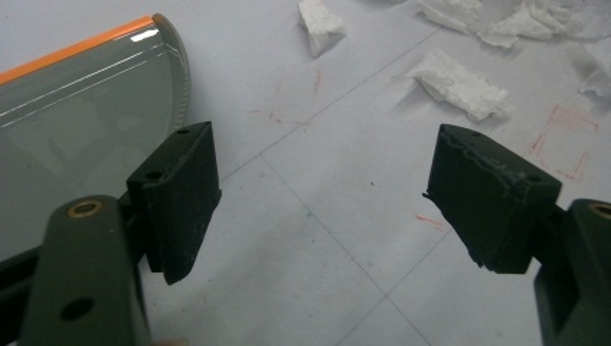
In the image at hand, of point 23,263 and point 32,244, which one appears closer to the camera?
point 23,263

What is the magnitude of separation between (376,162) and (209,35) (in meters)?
0.139

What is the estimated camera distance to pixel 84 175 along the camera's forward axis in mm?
159

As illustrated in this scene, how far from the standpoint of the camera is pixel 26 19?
0.691 feet

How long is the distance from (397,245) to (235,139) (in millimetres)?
100

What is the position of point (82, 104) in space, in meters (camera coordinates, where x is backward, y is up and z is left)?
(-0.179, 0.040, 0.128)

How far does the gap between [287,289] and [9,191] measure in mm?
147

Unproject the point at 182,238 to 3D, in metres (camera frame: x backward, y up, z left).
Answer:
(-0.080, -0.017, 0.032)

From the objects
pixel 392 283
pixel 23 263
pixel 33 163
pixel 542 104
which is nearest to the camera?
pixel 23 263

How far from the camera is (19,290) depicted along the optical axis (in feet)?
0.204

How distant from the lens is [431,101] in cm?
18.4

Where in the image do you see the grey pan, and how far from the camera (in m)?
(78, 137), 0.169 m

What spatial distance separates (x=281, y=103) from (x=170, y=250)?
12.2cm

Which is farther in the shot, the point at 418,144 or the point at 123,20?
the point at 123,20

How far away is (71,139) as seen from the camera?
169 millimetres

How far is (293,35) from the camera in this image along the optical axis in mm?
207

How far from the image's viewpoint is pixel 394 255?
0.144m

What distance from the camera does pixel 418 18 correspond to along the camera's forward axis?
21.4cm
